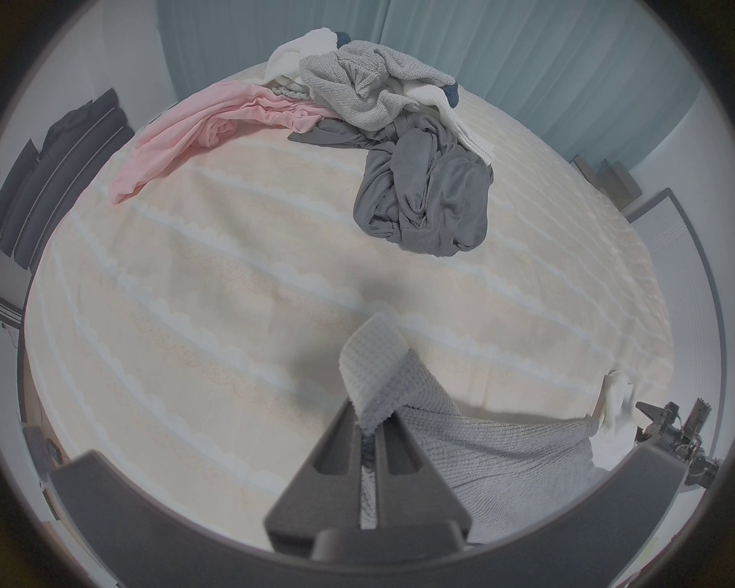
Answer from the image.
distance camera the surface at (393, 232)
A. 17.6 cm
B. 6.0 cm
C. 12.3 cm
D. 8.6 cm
A
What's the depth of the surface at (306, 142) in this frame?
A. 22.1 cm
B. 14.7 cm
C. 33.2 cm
A
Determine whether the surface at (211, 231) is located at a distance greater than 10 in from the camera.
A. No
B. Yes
A
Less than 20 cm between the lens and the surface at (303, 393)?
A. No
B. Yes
B
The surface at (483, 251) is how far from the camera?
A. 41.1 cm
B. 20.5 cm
B
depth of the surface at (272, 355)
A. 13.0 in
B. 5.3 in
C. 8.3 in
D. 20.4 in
B
